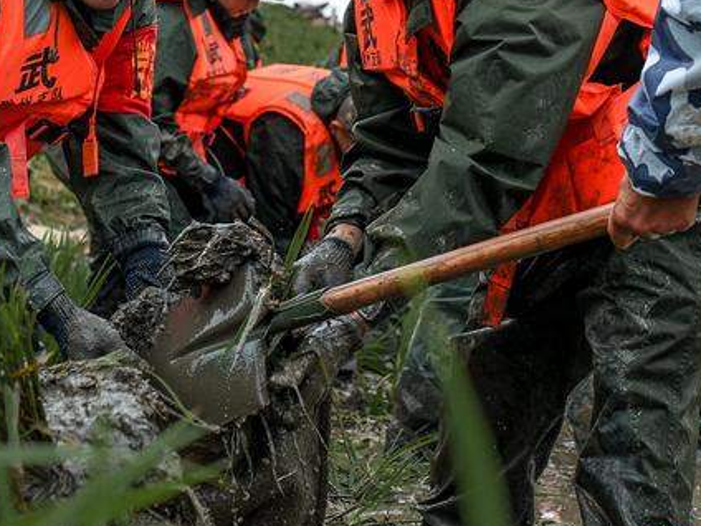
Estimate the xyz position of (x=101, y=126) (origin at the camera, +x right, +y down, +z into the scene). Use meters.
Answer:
(-0.75, -0.41, 4.59)

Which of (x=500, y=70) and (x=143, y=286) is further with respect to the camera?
(x=143, y=286)

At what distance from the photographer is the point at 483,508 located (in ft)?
4.21

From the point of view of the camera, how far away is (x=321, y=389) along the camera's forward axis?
3.56 m

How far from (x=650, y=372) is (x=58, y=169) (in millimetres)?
2694

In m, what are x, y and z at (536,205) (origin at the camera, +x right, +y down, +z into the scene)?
(0.46, -0.14, 3.84)

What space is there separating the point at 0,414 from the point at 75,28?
1437 millimetres

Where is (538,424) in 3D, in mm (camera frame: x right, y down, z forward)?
(519, 446, 4301)

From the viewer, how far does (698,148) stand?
291 centimetres

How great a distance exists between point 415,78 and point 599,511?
117 centimetres

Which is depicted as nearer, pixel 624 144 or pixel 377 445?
pixel 624 144

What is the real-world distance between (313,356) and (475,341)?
90 cm

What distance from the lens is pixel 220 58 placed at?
7.03 metres

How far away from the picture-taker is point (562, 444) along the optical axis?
6646mm

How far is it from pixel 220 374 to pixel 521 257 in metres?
0.71

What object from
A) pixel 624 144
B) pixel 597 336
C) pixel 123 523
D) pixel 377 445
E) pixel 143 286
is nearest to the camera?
pixel 123 523

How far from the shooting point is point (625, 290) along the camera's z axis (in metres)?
3.65

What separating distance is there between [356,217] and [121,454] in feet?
4.50

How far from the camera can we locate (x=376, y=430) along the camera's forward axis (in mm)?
6488

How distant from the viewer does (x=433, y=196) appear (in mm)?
3515

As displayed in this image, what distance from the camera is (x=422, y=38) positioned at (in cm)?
384

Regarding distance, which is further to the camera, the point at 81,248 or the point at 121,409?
the point at 81,248

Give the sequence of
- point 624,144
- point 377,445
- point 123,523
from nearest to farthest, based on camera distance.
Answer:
point 123,523
point 624,144
point 377,445
